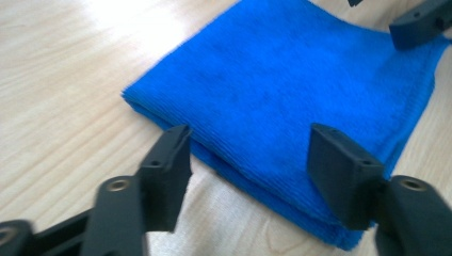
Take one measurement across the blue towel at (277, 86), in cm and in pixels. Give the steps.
True size ≈ 14.9 cm
Endpoints: (186, 41), (402, 148)
Apparent size = √((402 - 186)² + (148 - 41)²) = 241 px
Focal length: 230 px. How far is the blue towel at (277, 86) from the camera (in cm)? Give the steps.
Distance from the camera = focal length · true size / apparent size = 230 · 14.9 / 241 = 14.2 cm
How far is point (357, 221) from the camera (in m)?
0.071
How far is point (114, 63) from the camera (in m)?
0.184
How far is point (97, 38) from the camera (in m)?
0.202
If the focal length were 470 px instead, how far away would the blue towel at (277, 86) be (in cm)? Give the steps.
Distance from the camera = focal length · true size / apparent size = 470 · 14.9 / 241 = 29.1 cm
